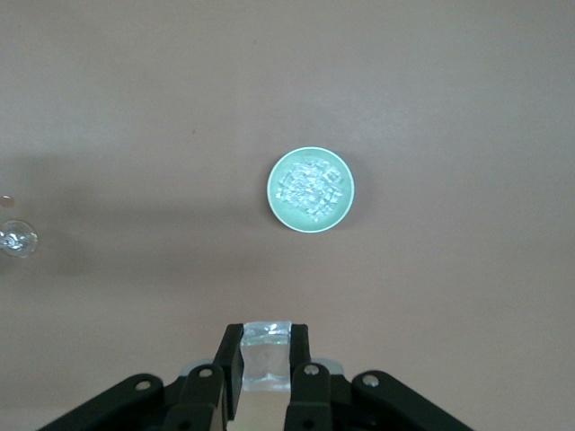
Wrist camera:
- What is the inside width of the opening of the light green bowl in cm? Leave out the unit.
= 12.7
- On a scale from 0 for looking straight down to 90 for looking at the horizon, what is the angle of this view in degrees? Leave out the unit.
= 10
